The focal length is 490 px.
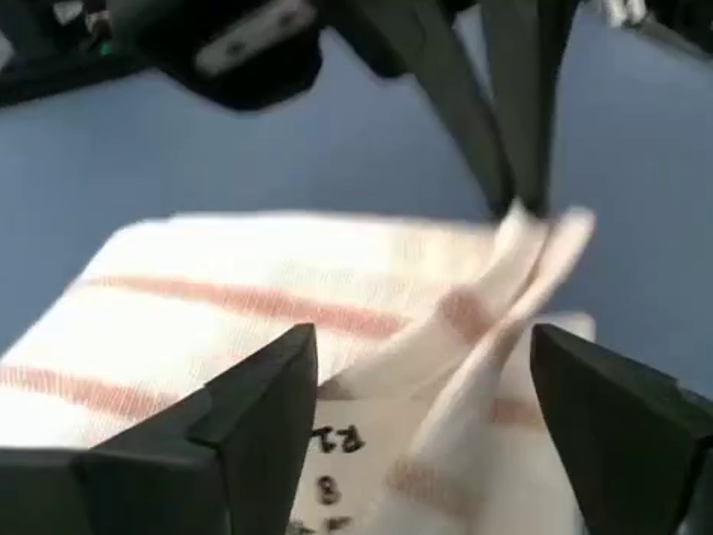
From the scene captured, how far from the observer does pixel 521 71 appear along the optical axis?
0.369 feet

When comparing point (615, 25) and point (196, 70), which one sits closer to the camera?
point (196, 70)

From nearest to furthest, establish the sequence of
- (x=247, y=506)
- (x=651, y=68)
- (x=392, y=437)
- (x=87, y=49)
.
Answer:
1. (x=247, y=506)
2. (x=392, y=437)
3. (x=651, y=68)
4. (x=87, y=49)

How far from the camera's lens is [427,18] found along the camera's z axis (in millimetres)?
113

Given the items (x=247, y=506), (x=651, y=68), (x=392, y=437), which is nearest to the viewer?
(x=247, y=506)

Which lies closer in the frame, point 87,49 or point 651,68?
point 651,68

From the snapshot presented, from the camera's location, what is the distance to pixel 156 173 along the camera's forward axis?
0.866ft

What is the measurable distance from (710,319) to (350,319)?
108mm

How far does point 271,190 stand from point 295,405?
0.159 meters

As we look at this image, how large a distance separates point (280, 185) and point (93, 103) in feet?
0.662

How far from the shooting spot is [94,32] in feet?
1.245

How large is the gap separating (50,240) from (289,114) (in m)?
0.136

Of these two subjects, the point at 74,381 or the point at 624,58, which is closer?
the point at 74,381

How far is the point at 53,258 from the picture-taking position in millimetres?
230

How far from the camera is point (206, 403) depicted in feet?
0.234

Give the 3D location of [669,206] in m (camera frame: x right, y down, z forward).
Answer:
(0.115, -0.022, 0.173)

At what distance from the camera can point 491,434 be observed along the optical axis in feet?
0.408

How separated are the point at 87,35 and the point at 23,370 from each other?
1.027ft

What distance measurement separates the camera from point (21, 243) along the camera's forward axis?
0.245 meters

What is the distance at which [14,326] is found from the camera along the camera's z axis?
203 mm

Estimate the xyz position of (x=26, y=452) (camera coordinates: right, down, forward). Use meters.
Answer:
(-0.026, 0.014, 0.039)

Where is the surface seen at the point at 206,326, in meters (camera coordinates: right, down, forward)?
(-0.049, 0.019, 0.164)

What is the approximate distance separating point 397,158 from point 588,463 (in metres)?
0.169
